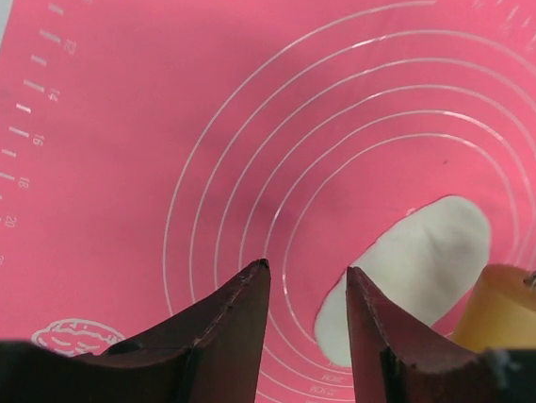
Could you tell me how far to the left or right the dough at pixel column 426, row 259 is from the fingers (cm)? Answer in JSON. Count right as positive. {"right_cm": 6.7}
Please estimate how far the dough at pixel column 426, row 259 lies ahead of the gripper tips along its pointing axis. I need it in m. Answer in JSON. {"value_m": 0.056}
